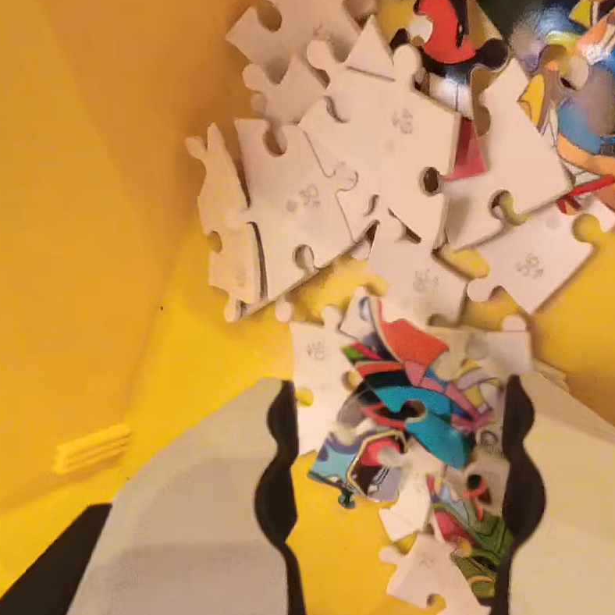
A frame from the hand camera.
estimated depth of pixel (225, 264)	173 millimeters
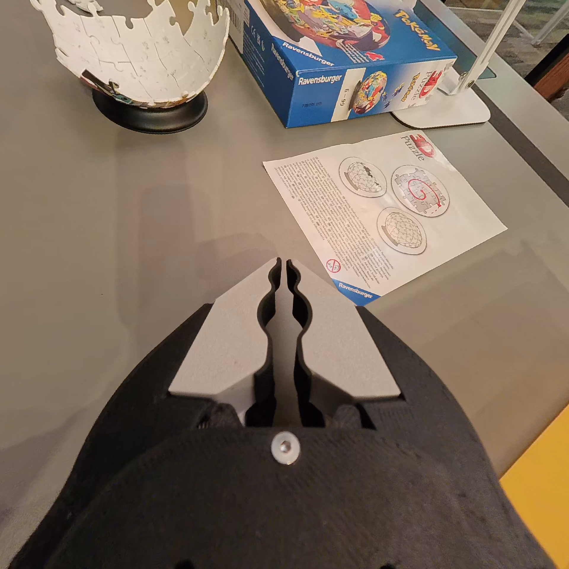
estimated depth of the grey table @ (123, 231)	162 millimeters
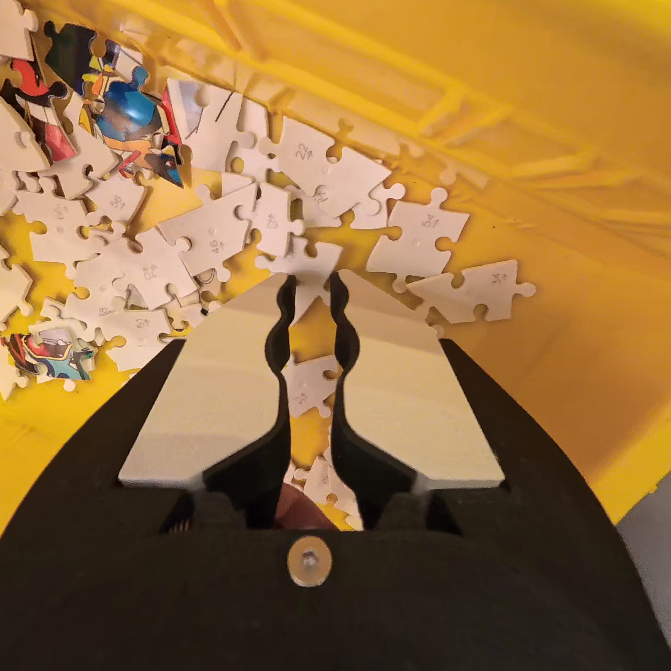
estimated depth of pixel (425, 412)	77 millimeters
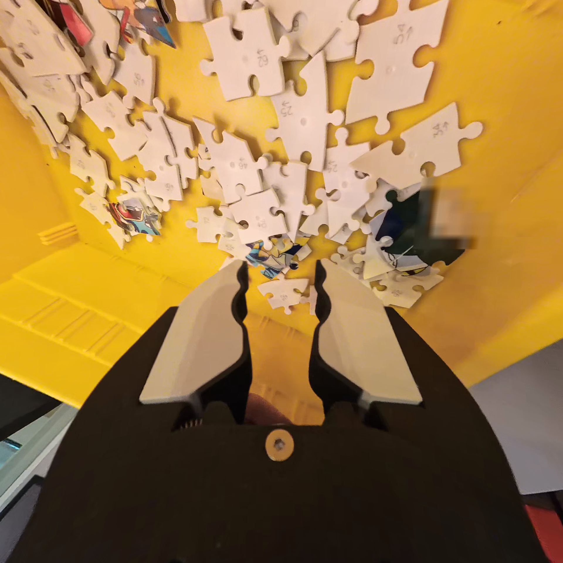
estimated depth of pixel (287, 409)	154 millimeters
